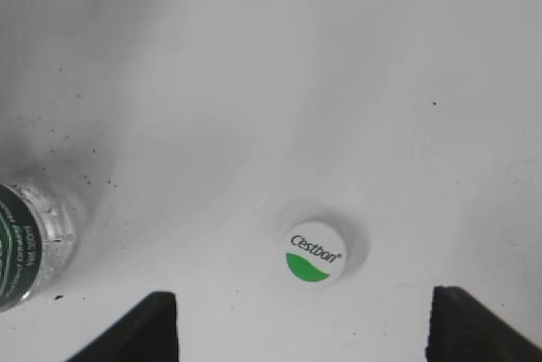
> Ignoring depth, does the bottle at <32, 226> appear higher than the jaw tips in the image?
Yes.
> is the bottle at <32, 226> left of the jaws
Yes.
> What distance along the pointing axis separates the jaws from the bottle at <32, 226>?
9.1 cm.
